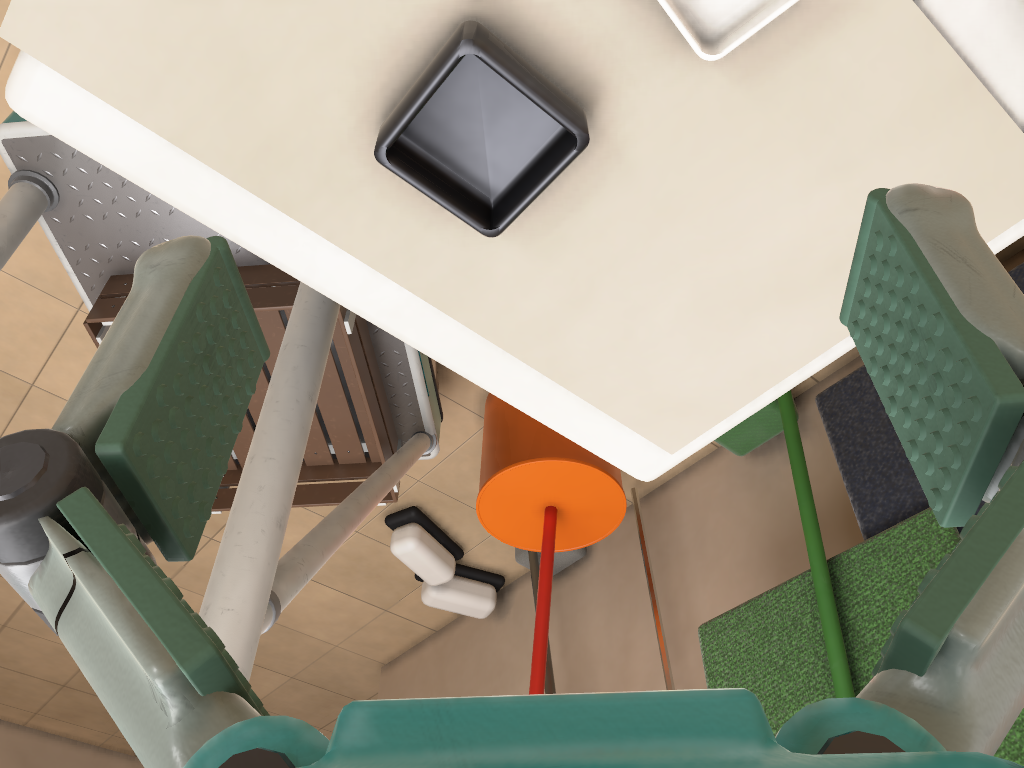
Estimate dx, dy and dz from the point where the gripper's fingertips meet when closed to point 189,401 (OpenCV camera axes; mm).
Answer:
(-49, 20, -20)

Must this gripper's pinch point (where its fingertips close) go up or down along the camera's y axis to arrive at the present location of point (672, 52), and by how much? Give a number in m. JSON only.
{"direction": "up", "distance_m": 0.192}

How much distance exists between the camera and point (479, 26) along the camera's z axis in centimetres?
51.2

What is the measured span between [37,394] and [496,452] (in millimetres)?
1125

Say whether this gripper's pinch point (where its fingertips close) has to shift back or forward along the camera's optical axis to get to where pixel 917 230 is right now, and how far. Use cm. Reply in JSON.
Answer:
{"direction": "back", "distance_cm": 2.1}

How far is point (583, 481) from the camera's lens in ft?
5.740

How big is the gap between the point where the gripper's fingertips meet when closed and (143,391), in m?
0.062

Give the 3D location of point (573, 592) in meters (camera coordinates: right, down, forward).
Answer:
(0.168, 0.570, 2.303)

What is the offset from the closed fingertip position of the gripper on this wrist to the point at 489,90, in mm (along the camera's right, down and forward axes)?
(-20, -172, 410)

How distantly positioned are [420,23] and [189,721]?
0.511 meters

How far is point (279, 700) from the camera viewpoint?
3130 millimetres

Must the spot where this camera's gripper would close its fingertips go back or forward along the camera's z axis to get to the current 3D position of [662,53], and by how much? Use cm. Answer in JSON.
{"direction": "forward", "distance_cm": 39.8}

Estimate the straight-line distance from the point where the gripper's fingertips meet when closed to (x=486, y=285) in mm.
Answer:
532

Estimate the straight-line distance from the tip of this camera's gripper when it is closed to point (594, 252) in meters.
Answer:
0.515

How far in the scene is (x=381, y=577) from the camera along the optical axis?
8.356 ft

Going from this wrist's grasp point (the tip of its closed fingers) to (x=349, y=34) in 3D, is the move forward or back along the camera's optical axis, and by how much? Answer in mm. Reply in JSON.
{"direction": "forward", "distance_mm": 391}

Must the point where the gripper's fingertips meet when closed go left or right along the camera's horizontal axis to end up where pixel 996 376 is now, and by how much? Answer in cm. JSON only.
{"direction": "right", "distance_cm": 4.9}

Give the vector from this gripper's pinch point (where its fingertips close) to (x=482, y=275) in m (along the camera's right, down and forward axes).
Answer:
(-0.028, -0.067, 0.521)

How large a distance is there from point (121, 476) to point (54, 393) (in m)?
2.168

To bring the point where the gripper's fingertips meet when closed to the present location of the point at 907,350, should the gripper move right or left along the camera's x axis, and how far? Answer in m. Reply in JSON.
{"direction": "right", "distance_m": 0.049}
